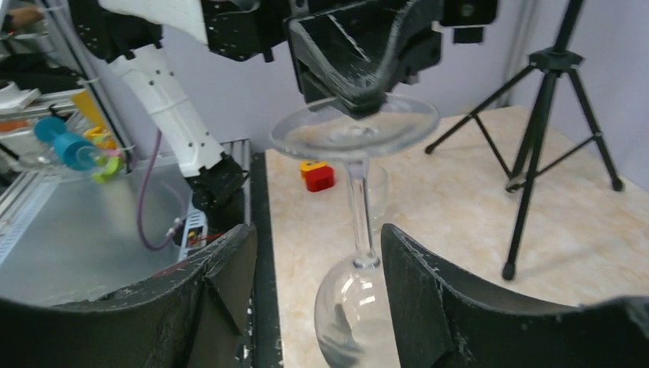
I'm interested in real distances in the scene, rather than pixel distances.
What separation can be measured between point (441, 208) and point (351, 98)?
533 mm

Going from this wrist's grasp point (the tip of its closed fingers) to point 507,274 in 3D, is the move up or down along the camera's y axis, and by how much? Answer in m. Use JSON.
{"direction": "down", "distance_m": 0.112}

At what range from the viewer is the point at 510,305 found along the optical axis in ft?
0.213

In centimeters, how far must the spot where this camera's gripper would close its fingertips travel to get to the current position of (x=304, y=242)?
45.8

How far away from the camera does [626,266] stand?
1.639ft

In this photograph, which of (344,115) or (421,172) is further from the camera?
(421,172)

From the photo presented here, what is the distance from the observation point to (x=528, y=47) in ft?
2.715

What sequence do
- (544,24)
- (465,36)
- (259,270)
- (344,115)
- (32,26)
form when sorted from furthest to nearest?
(544,24), (32,26), (259,270), (465,36), (344,115)

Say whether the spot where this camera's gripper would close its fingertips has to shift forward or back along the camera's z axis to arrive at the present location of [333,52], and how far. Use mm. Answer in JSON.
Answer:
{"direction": "forward", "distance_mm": 27}

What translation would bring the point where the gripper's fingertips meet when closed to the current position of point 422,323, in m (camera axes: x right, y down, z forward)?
(0.030, 0.016, -0.061)

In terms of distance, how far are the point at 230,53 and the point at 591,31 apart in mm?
744

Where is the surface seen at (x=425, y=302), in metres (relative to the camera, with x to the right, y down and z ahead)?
(0.026, 0.030, 0.085)

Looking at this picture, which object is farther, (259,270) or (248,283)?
(259,270)

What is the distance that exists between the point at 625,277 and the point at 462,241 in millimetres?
229

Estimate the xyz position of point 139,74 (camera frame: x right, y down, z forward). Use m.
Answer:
(-0.256, -0.154, 0.453)

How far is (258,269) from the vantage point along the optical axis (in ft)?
1.849

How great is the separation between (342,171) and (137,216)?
1.466ft

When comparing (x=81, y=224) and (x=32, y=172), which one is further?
(x=32, y=172)

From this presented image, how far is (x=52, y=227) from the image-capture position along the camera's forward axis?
2.260 feet

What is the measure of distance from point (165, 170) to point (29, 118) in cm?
84.3

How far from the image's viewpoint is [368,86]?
14.9 centimetres

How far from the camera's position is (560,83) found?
760 mm

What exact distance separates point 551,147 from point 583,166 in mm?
82

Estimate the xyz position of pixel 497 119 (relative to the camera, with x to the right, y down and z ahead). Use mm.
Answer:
(447, -171, 849)

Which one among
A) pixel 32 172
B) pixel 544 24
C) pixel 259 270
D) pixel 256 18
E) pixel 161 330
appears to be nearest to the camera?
pixel 161 330

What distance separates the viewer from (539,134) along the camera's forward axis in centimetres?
46.7

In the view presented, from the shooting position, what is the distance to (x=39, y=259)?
0.621 metres
